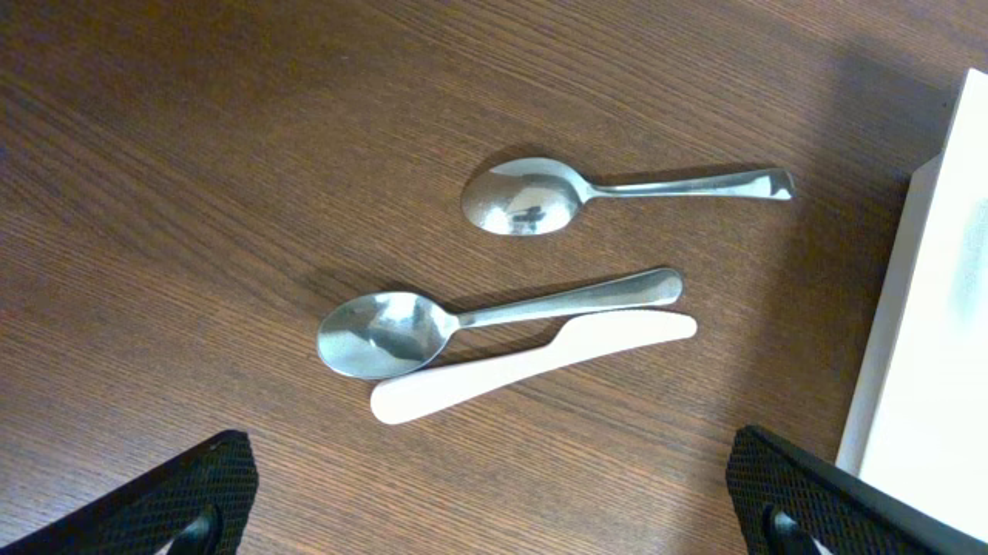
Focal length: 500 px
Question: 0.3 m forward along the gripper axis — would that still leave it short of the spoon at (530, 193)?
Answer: No

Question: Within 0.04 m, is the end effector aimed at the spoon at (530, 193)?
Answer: Yes

